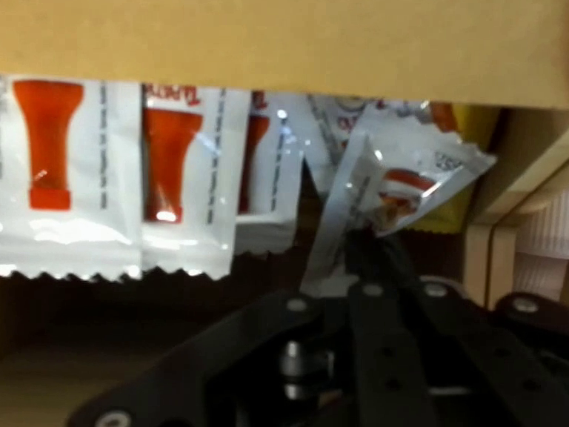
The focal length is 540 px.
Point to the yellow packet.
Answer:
[455,209]

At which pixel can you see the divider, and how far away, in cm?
(548, 159), 13.7 cm

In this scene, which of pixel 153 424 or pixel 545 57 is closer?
pixel 153 424

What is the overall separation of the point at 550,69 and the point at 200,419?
10.0 cm

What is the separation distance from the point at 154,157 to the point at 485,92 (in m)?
0.074

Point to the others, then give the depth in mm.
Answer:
(111, 173), 119 mm

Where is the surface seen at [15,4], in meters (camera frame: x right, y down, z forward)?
(-0.054, -0.042, 0.108)

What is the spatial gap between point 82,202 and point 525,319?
98mm

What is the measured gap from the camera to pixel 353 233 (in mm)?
164

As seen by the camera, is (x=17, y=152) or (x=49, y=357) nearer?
(x=17, y=152)

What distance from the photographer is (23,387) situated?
5.92 inches

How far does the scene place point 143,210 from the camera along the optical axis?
0.124m

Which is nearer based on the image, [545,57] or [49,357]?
[545,57]

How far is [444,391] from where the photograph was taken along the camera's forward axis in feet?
0.323

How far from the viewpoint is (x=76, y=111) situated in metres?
0.115

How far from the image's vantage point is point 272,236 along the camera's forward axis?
14.2 centimetres

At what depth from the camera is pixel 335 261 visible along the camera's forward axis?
16.8cm

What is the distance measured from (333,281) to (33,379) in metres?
0.092

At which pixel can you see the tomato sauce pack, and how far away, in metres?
(388, 165), 0.144 metres

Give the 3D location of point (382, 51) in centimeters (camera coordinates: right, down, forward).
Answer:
(2.0, -3.4, 11.4)

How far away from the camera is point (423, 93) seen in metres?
0.115
